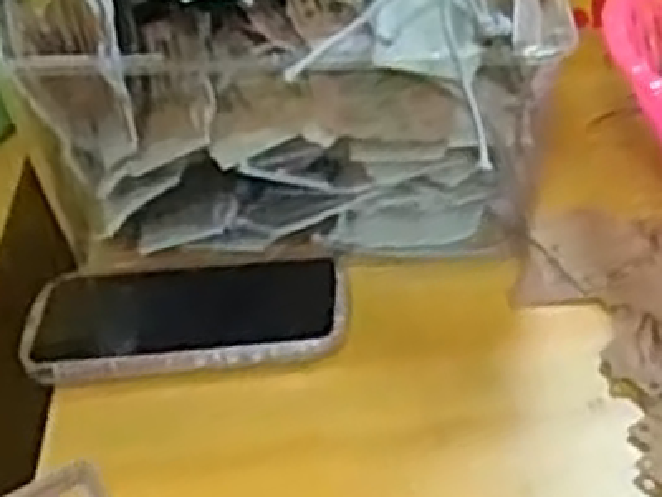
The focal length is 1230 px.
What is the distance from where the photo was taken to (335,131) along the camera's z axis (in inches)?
25.81

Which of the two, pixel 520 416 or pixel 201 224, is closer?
pixel 520 416

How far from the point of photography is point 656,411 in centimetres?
58.8

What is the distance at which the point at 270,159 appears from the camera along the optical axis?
0.674 meters

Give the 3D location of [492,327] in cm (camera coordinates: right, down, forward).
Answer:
(8.7, 4.3, 66.2)

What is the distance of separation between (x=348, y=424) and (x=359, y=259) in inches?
5.13

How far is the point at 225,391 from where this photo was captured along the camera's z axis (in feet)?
2.047

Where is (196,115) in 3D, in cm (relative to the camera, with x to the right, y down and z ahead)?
(-6.8, -7.0, 67.1)

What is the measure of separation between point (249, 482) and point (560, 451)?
14.5 cm

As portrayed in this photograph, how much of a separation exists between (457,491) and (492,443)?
3.5cm

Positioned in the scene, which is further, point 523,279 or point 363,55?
point 523,279

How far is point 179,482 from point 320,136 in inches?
7.56

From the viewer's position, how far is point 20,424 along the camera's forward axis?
667mm

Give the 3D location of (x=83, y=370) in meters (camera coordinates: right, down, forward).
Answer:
(-0.119, 0.060, 0.651)

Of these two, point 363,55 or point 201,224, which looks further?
point 201,224

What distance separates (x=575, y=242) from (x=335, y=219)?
0.140 m

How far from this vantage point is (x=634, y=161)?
2.532 ft

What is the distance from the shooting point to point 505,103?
2.150ft

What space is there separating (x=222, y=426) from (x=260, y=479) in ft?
0.125

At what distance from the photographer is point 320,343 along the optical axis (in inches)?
25.53

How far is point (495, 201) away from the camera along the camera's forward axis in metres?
0.720
